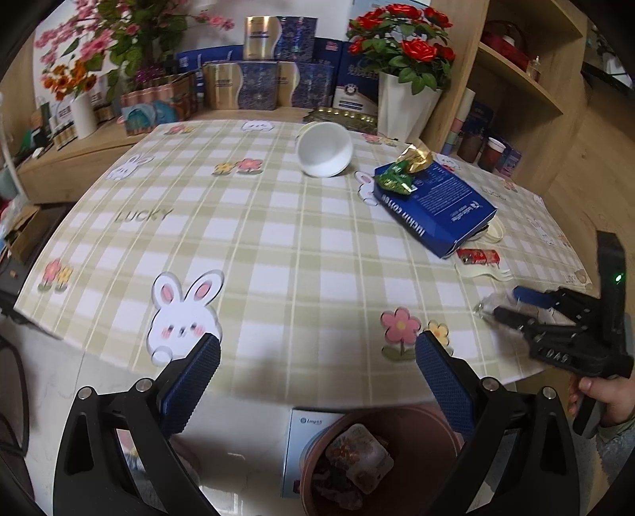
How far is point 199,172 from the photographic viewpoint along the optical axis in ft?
1.081

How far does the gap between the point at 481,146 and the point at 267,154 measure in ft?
2.285

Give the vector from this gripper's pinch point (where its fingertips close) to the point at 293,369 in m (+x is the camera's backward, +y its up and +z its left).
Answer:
(-0.048, -0.048, 0.017)

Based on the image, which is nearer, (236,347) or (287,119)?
(236,347)

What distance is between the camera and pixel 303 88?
0.631 m

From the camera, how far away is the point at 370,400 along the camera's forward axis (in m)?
0.169

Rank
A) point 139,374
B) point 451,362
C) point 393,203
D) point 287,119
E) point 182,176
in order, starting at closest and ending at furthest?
point 451,362 < point 139,374 < point 393,203 < point 182,176 < point 287,119

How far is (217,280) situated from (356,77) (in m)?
0.791

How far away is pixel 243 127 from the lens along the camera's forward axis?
1.503 feet

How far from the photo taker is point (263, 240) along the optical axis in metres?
0.259

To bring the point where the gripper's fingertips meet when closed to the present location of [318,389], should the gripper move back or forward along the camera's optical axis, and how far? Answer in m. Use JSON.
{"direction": "forward", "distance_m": 0.040}

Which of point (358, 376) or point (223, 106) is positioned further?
point (223, 106)

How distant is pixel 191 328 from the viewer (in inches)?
7.29

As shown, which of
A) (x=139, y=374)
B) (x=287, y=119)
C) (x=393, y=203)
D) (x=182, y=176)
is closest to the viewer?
(x=139, y=374)

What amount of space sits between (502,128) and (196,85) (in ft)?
3.819

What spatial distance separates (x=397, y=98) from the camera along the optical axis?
1.617 feet

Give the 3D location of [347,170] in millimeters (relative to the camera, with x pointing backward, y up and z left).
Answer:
(-381, 154, -52)

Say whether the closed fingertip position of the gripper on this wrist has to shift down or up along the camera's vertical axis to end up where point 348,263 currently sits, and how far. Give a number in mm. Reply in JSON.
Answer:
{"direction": "up", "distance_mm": 35}

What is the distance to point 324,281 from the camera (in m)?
0.236

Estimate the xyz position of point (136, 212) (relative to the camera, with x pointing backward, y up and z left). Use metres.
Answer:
(-0.261, 0.070, 0.243)

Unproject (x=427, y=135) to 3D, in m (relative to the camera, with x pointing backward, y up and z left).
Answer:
(-0.600, 0.380, -0.330)

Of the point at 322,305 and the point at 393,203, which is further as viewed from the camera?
the point at 393,203

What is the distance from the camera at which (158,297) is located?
196 mm

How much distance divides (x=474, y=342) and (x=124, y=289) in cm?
36.8

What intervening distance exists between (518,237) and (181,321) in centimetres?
56.1

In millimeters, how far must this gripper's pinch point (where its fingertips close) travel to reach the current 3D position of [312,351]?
70

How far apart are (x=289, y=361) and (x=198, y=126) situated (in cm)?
54.7
